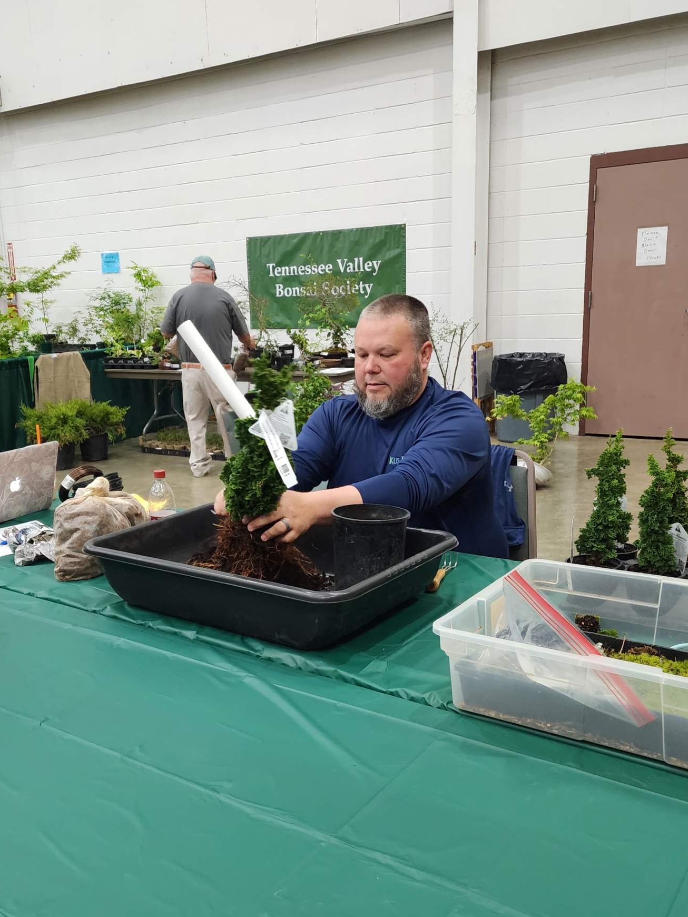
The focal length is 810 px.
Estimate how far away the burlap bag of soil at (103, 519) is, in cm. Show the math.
Endpoints: (131, 495), (56, 579)
Physical size ~ 25.2 cm
Size in pixels = sqrt((131 - 56)**2 + (579 - 495)**2) = 113 px
Depth = focal length * physical size / size in pixels = 810 * 25.2 / 113 = 180.6 cm
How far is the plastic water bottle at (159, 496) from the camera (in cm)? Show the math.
Endpoints: (157, 469), (163, 516)
Physical size ~ 13.4 cm
Size in pixels = sqrt((163 - 157)**2 + (516 - 469)**2) = 47 px
Depth = focal length * physical size / size in pixels = 810 * 13.4 / 47 = 230.9 cm
